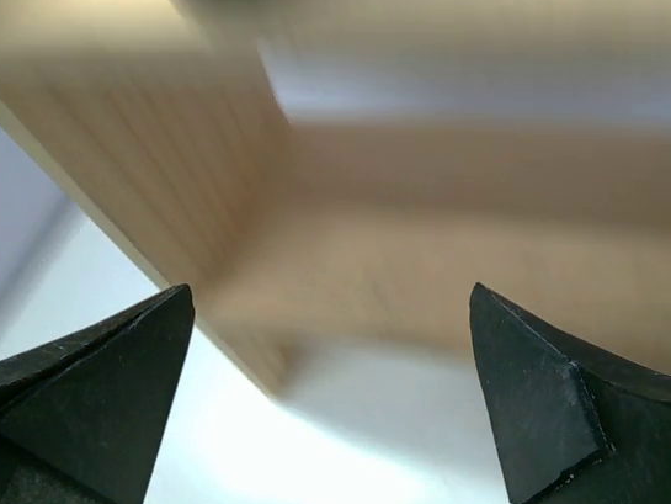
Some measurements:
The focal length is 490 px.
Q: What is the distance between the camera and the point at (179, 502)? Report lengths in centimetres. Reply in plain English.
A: Along the camera's viewing axis, the point at (179, 502) is 46.7 cm out.
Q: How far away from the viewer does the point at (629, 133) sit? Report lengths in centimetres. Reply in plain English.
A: Measured from the camera, the point at (629, 133) is 33.6 cm away.
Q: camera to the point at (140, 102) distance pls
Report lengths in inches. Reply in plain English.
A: In camera coordinates, the point at (140, 102) has a depth of 10.1 in.
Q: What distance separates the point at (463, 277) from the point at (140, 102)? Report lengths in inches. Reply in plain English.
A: The estimated distance from the point at (140, 102) to the point at (463, 277) is 8.3 in.
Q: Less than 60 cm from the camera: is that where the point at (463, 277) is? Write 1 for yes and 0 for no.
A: 1
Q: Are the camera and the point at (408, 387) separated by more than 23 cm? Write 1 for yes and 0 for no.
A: 1
